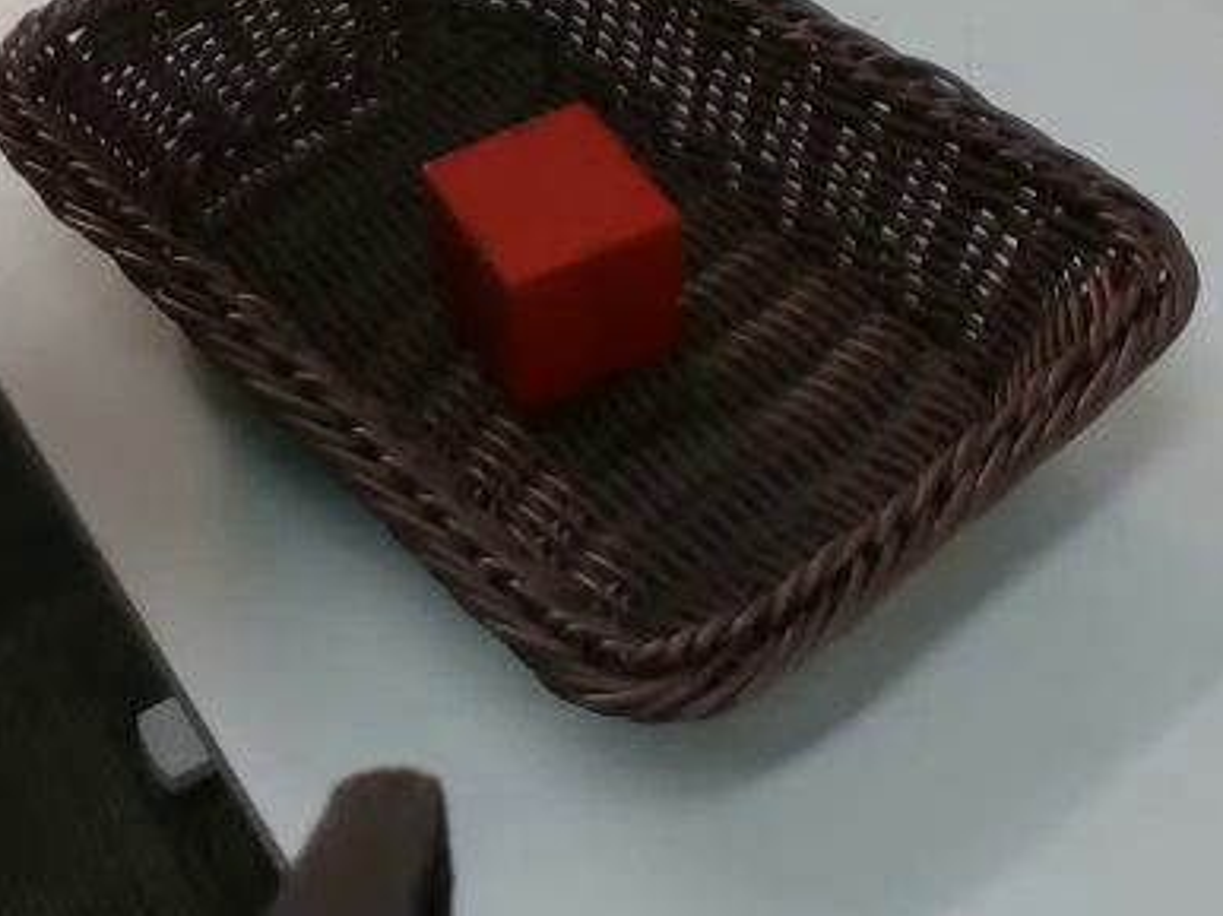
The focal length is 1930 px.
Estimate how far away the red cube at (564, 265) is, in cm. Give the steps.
True size ≈ 6.8 cm
Opposite edges: (507, 132), (611, 374)
Apparent size = √((611 - 507)² + (374 - 132)²) = 263 px
Distance = focal length × true size / apparent size = 1930 × 6.8 / 263 = 49.9 cm
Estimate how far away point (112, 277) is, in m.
0.559
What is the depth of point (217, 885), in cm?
127.1
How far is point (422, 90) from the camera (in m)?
0.595
